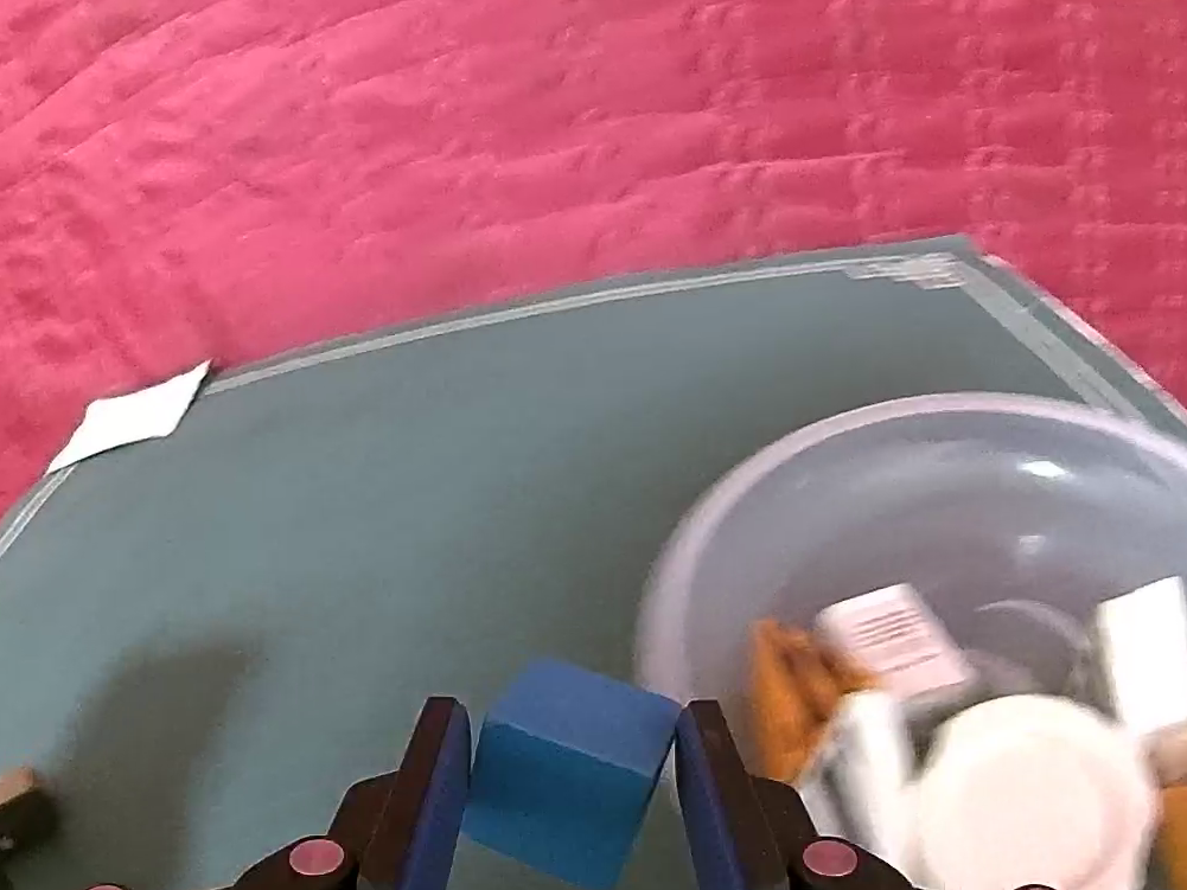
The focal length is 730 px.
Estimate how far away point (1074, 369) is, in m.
0.318
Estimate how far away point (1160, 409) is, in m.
0.276
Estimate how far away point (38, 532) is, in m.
0.428
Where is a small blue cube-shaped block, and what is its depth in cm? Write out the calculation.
Pixel: (568, 754)
Endpoints: (478, 739), (648, 800)
Size in pixels = √((648 − 478)² + (800 − 739)²) = 181 px
True size ≈ 2.9 cm
Distance from the camera = focal length × true size ÷ size in pixels = 730 × 2.9 ÷ 181 = 11.7 cm
